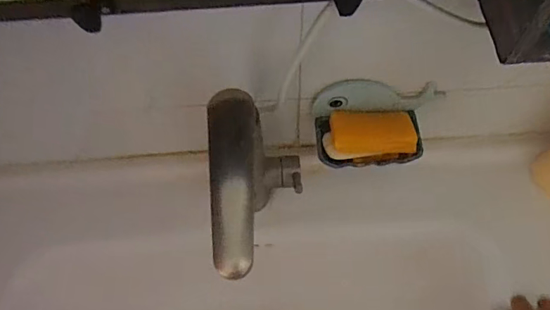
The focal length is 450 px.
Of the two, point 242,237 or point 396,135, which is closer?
point 242,237

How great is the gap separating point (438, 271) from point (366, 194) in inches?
5.93

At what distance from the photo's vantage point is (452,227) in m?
0.657

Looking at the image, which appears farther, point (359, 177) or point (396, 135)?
point (359, 177)

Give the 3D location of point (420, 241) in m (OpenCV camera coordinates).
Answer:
(0.217, 0.129, 0.676)

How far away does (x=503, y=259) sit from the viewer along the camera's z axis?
616 millimetres

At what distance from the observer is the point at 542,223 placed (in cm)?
59.8

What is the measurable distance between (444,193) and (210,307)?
38.6 cm

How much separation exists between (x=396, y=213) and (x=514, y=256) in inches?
6.56

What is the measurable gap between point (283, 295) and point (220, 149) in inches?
14.18

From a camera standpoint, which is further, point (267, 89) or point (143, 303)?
point (143, 303)

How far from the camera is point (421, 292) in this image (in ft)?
2.169

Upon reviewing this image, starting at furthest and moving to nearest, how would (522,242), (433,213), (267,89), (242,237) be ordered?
(433,213), (522,242), (267,89), (242,237)

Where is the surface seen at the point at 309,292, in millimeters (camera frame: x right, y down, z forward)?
(53, 211, 699)

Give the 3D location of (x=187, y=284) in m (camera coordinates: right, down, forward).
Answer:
(-0.132, 0.194, 0.681)

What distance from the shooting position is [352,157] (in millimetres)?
548

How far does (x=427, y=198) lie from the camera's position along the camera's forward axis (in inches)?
26.57

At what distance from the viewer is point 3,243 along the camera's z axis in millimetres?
794

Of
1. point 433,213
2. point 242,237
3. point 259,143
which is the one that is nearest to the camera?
point 242,237

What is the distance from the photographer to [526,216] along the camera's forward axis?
60.9cm

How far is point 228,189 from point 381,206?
13.95 inches

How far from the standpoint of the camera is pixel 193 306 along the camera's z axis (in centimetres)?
67.5

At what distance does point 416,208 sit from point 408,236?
0.043 metres
